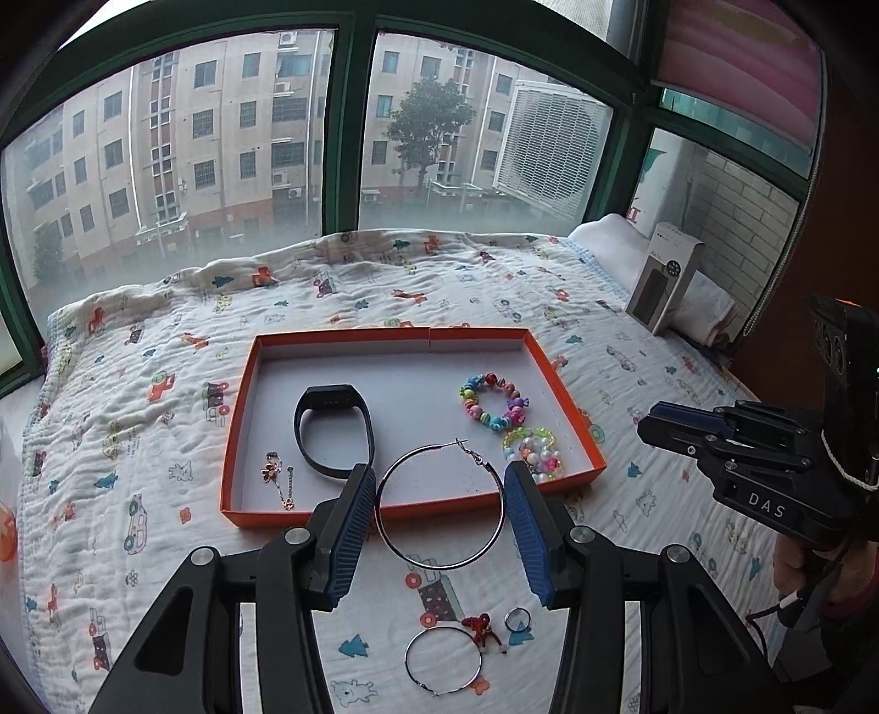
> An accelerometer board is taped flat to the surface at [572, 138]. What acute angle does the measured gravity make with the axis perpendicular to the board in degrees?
89
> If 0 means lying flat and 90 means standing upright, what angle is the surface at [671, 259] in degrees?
88
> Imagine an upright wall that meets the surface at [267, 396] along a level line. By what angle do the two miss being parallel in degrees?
88
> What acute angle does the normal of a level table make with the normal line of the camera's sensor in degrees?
49
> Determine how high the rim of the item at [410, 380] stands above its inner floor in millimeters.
26
